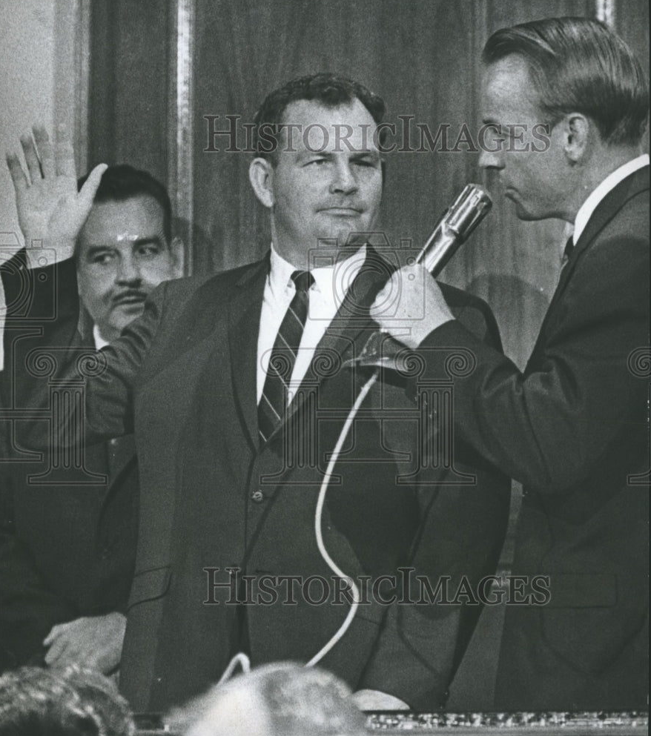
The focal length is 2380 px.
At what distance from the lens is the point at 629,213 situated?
7410 mm

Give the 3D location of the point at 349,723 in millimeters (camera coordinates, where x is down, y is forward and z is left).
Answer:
(528, 3537, -36)

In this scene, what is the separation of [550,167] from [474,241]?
33 cm

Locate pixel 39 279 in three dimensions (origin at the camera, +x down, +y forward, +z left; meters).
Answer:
(-0.28, 7.43, 0.89)

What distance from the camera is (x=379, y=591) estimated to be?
7.18 metres

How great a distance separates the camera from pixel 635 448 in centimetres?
732

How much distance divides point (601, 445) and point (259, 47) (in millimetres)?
1675

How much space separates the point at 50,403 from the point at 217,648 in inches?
35.9

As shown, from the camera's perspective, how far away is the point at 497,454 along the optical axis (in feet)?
23.9

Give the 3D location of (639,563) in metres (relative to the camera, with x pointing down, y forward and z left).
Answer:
(0.60, 7.31, -0.96)

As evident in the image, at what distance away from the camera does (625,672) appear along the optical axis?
725 centimetres

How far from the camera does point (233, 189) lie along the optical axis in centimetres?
750

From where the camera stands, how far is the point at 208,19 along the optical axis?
301 inches

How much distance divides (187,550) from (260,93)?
1.47m

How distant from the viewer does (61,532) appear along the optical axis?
734 centimetres

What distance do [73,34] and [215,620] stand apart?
190 cm

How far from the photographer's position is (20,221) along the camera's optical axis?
7.44 metres

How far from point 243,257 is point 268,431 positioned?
58cm
